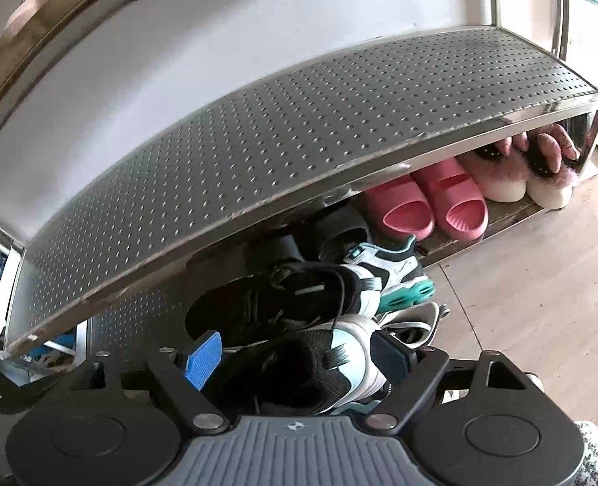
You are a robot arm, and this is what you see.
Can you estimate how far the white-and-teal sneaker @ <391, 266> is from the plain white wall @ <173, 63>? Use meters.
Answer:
Roughly 0.484 meters.
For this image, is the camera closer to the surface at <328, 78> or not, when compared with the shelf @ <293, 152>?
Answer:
Nope.
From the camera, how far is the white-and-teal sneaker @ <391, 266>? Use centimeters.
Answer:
Roughly 40.9 centimeters.
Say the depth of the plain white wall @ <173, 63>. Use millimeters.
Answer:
Roughly 404 millimeters from the viewpoint.
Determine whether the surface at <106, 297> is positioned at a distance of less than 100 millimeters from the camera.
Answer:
Nope.
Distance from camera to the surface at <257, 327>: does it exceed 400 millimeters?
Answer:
Nope.
